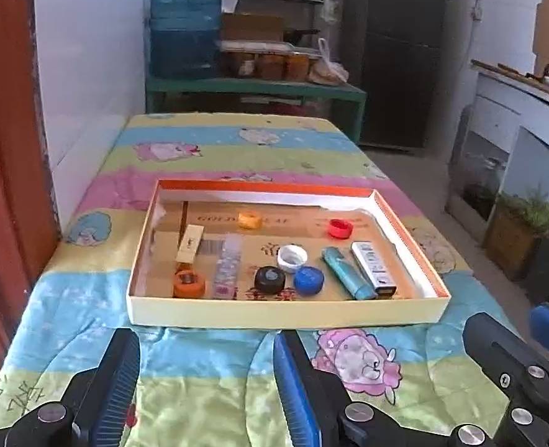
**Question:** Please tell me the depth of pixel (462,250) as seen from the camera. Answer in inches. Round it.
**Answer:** Roughly 60in

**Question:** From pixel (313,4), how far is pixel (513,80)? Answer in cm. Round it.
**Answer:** Roughly 153cm

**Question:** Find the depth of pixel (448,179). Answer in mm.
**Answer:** Roughly 2206mm

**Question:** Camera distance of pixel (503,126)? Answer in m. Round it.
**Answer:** Roughly 1.37m

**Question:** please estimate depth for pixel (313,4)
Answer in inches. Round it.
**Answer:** Roughly 90in

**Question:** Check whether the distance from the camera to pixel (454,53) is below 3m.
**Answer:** Yes

